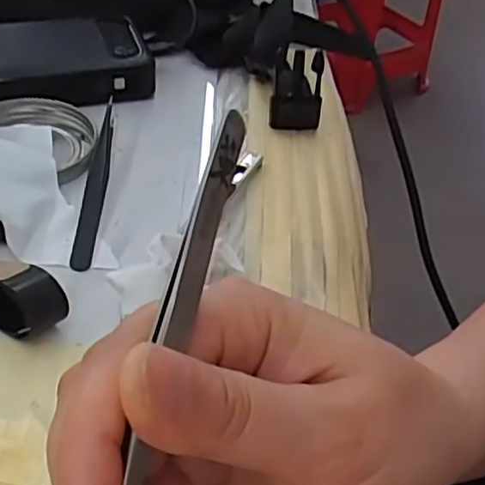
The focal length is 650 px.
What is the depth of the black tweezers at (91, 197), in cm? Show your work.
Edge pixels: (112, 104), (78, 272)
Physical size parallel to the image plane: about 9.4 cm
Size in pixels = sqrt((112 - 78)^2 + (272 - 104)^2) = 171 px
Depth = focal length * physical size / size in pixels = 650 * 9.4 / 171 = 35.7 cm
